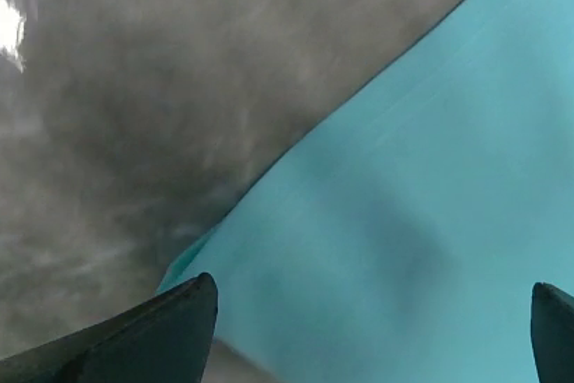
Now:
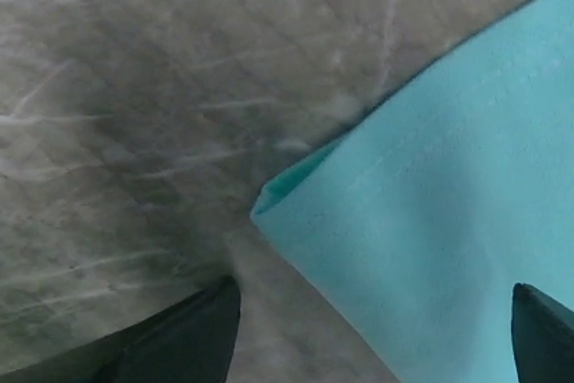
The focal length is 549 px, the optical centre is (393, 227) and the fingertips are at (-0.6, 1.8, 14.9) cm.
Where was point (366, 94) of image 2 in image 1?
[238, 182]
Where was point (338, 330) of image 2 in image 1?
[256, 377]
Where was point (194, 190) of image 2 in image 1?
[110, 278]
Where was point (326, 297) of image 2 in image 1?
[237, 349]
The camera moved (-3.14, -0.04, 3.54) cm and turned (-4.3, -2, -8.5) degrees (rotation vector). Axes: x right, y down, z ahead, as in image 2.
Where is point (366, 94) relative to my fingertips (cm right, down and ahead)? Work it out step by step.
Same point in image 1: (238, 182)
Lens distortion: small
Without the rotation = (238, 182) rotated by (4.3, 2, 8.5) degrees = (268, 120)
Shift in x = 268 - 366 = -98 px
Pixels from centre = 268 - 393 = -125 px
Depth = (focal length * move right - pixels from centre * move ahead) / shift = (549 * (-3.14) - (-125) * 3.54) / (-98) = (-1723.86 - (-442.5)) / (-98) = -1281.36 / (-98) = 13.1 cm
Right of the camera = (x - centre x) * depth / focal length = (366 - 393) * 13.1 / 549 = -0.6 cm
Down from the camera = (y - centre y) * depth / focal length = (94 - 227) * 13.1 / 549 = -3.2 cm
Offset = (right, down, depth) - fingertips = (-0.6, -3.2, 13.1) - (-0.6, 1.8, 14.9) = (0.0, -5.0, -1.8) cm
If I closed now, would that point be between the fingertips? no
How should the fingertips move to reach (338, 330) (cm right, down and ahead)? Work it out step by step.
Same point in image 1: (256, 377)
Lens distortion: small
Without the rotation = (256, 377) rotated by (4.3, 2, 8.5) degrees = (261, 313)
Shift in x = 261 - 338 = -77 px
Pixels from centre = 261 - 393 = -132 px
Depth = (focal length * move right - pixels from centre * move ahead) / shift = (549 * (-3.14) - (-132) * 3.54) / (-77) = (-1723.86 - (-467.28)) / (-77) = -1256.58 / (-77) = 16.3 cm
Right of the camera = (x - centre x) * depth / focal length = (338 - 393) * 16.3 / 549 = -1.6 cm
Down from the camera = (y - centre y) * depth / focal length = (330 - 227) * 16.3 / 549 = 3.1 cm
Offset = (right, down, depth) - fingertips = (-1.6, 3.1, 16.3) - (-0.6, 1.8, 14.9) = (-1.0, 1.3, 1.4) cm
If I closed now, would that point be between the fingertips? no
